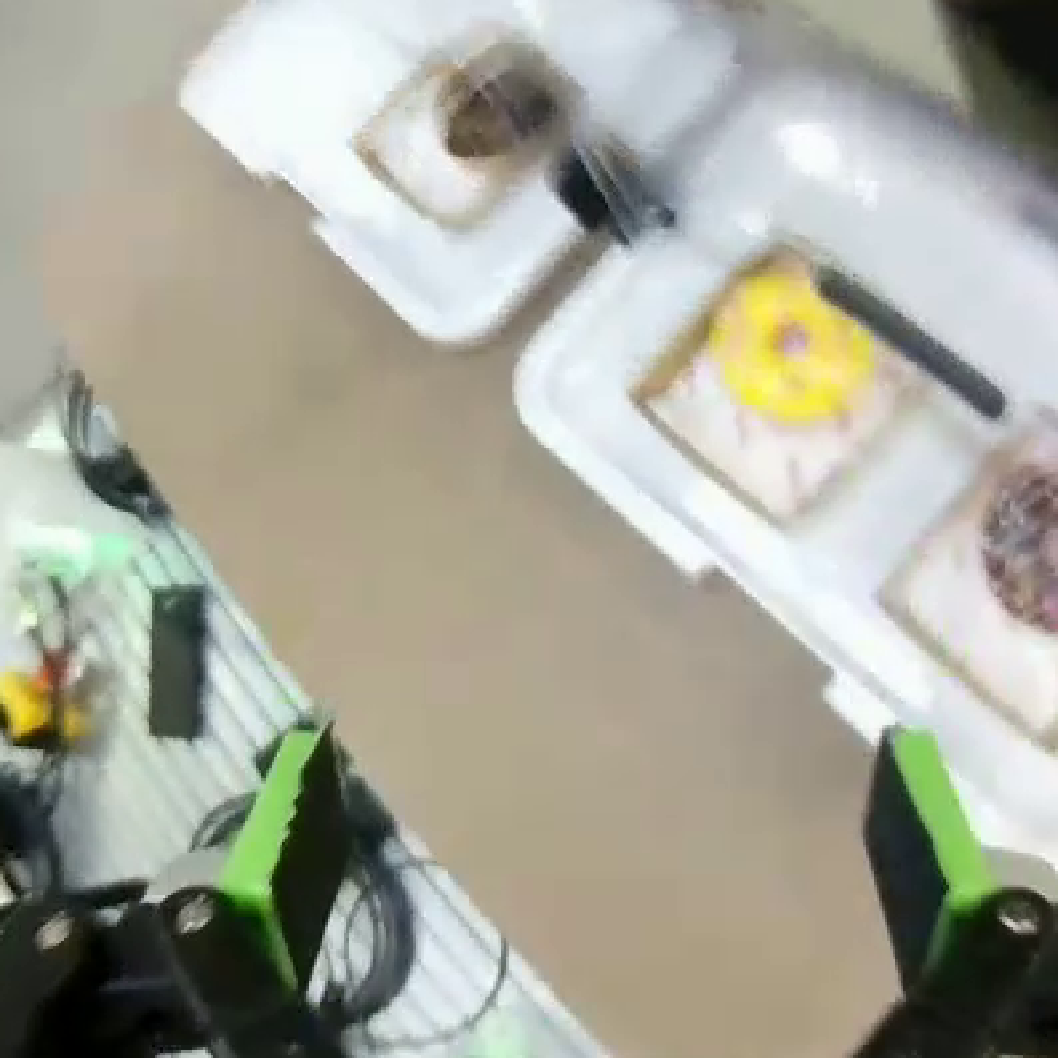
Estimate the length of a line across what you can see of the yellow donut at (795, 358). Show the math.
Physical span: about 9.5 cm
Edges: (730, 296), (848, 409)
Span in pixels = sqrt((848 - 730)^2 + (409 - 296)^2) = 163 px
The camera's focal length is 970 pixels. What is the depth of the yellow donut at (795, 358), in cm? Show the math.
Distance = focal length * physical span / span in pixels = 970 * 9.5 / 163 = 56.5 cm
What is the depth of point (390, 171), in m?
0.69
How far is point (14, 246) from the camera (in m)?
2.30
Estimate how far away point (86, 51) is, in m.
2.41
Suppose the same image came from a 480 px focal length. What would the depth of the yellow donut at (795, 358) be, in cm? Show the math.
Distance = focal length * physical span / span in pixels = 480 * 9.5 / 163 = 28.0 cm
